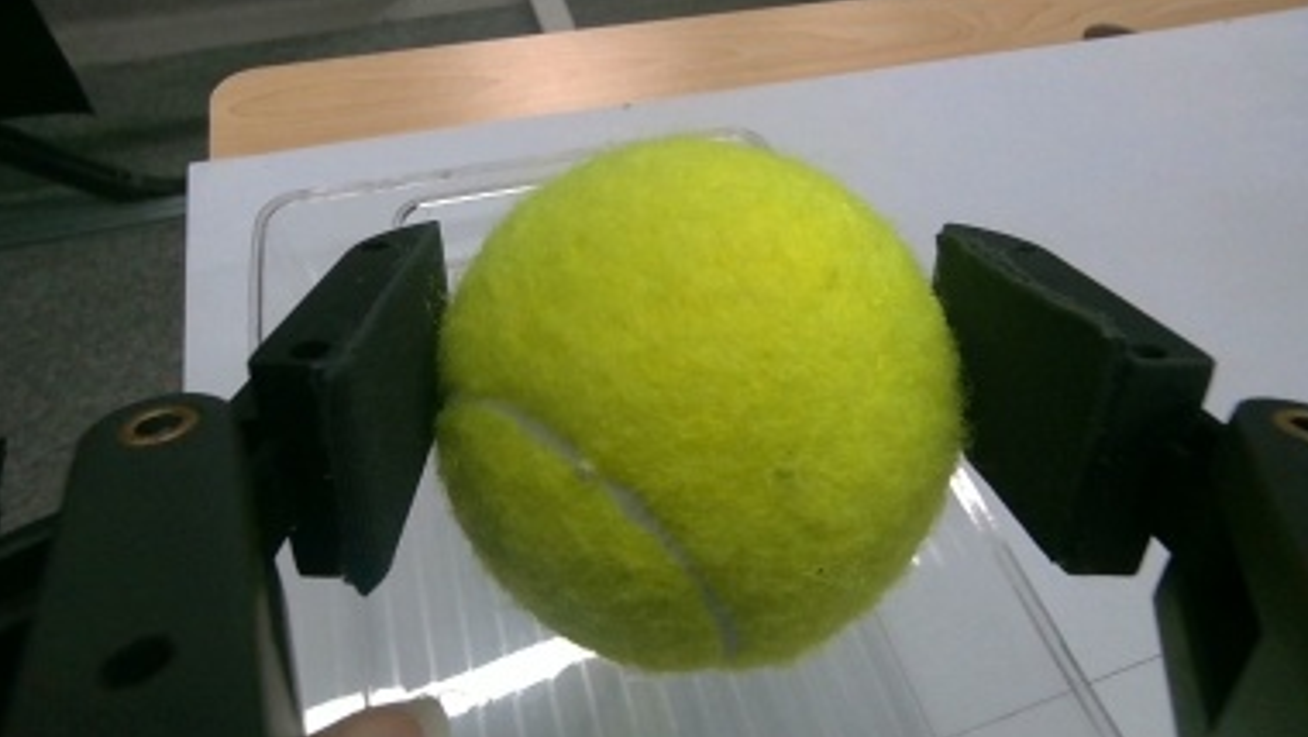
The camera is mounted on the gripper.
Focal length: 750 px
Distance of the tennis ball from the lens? Around 8 centimeters
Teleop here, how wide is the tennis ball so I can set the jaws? Around 7 centimeters
